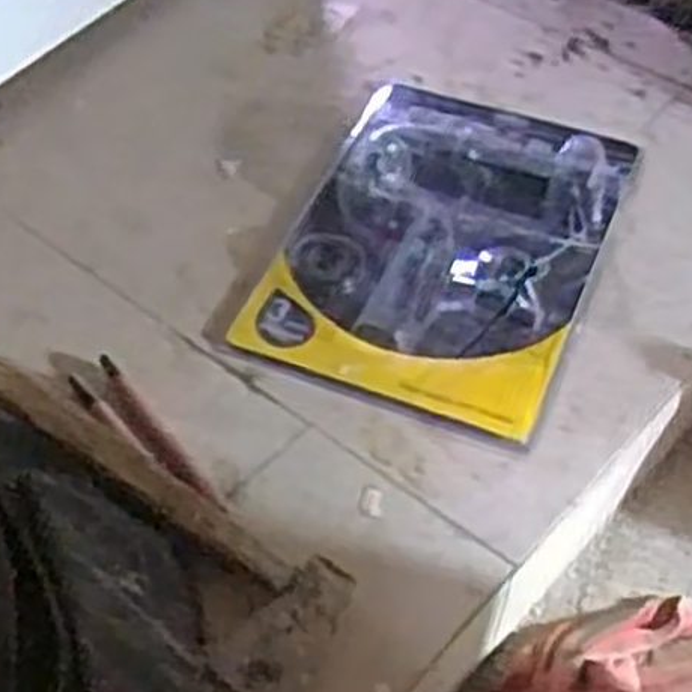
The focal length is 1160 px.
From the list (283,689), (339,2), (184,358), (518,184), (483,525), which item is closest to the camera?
(283,689)

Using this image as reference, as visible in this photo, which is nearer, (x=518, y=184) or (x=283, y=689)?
(x=283, y=689)

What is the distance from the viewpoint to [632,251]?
1113mm

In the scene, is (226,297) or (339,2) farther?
(339,2)

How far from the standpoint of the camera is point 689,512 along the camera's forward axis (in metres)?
1.08

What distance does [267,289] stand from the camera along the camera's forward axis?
1.02 meters

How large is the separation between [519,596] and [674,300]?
0.31 metres

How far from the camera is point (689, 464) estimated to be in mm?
1131

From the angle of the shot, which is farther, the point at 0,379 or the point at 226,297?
the point at 226,297

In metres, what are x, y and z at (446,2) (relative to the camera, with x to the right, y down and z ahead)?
(0.114, -0.399, 1.373)

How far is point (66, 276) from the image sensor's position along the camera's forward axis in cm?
101.8

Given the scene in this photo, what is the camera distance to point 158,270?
1.03 metres

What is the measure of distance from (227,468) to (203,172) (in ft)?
1.19

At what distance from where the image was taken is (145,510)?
0.80 m

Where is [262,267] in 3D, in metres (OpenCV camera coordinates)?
(-0.075, -0.071, 1.039)

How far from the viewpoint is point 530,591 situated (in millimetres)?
936

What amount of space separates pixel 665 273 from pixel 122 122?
1.822 ft

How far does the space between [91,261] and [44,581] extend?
39.7 centimetres

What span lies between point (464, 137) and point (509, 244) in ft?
0.41

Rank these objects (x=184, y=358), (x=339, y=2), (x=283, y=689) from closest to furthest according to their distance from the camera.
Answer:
(x=283, y=689) < (x=184, y=358) < (x=339, y=2)

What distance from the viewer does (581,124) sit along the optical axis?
3.957ft

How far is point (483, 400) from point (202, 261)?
11.48 inches

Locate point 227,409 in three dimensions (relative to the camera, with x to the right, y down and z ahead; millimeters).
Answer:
(-96, 52, 930)
